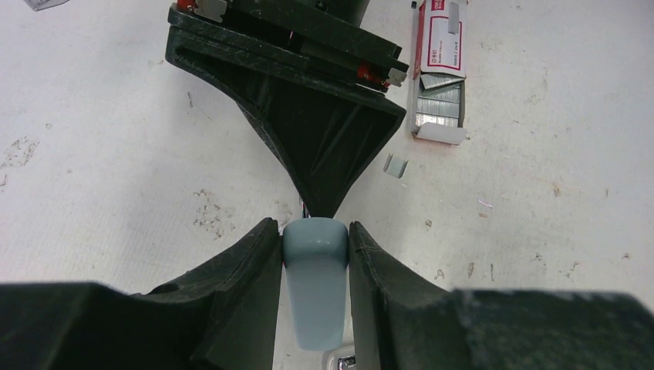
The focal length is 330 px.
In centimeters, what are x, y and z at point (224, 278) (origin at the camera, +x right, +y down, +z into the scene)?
(-2.5, 2.2, 8.1)

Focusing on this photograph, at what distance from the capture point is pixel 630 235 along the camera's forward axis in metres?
0.258

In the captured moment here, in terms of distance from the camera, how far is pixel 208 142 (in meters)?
0.248

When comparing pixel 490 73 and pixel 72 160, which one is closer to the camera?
pixel 72 160

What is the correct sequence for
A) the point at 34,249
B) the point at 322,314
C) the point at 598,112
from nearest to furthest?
the point at 322,314
the point at 34,249
the point at 598,112

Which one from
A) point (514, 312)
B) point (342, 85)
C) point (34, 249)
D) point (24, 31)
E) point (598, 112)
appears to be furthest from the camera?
point (598, 112)

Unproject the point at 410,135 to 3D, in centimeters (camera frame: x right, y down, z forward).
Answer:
(6.7, -4.2, 26.2)

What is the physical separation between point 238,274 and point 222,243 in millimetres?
158

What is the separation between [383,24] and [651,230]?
10.64 inches

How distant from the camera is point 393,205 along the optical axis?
9.81 inches

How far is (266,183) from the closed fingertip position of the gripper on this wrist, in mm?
105

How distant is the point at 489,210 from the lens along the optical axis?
0.254m

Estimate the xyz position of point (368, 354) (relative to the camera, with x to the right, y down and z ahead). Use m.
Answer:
(0.010, 0.039, 0.078)

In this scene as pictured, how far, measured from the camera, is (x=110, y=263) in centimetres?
22.6

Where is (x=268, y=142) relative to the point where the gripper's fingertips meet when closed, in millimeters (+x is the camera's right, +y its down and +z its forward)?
(-22, -39, 12)

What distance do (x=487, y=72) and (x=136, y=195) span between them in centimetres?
29.3

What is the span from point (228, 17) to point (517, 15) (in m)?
0.286

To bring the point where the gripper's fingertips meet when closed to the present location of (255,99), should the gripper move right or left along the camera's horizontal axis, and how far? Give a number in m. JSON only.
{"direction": "left", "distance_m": 0.023}

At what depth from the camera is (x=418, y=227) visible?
0.811 feet

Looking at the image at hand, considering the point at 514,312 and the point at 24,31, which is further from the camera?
the point at 24,31

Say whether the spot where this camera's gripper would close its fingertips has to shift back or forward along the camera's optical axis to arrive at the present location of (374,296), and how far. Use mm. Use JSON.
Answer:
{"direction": "back", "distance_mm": 80}

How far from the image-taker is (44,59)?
0.252 metres

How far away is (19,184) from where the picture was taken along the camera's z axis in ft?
0.761

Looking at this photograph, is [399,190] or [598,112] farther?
[598,112]

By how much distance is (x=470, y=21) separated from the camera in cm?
28.8

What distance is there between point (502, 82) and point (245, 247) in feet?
0.877

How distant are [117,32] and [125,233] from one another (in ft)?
0.525
